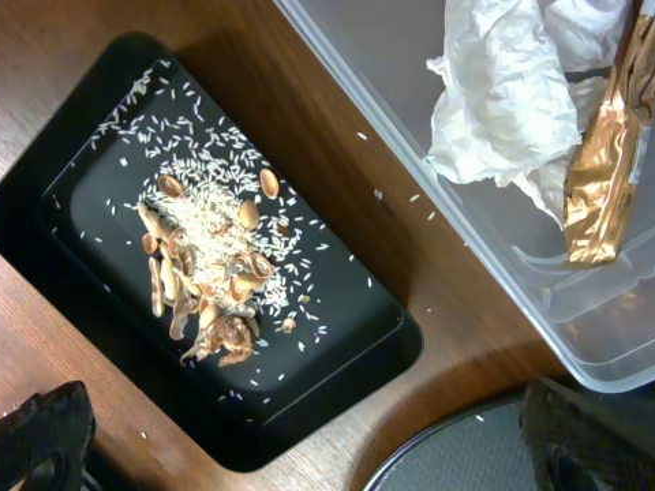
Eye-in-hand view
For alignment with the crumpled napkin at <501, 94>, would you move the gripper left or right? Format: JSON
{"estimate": "right"}
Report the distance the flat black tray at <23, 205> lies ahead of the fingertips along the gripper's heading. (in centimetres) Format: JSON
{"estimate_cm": 23.3}
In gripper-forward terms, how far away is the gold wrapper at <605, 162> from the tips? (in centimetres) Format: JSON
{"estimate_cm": 16.4}
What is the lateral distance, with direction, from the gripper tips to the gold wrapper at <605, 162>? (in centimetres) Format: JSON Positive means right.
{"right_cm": 16.0}
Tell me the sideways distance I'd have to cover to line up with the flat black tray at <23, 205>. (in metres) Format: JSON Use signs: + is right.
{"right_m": -0.212}
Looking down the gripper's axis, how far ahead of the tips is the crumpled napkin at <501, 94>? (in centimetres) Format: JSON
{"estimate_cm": 17.1}
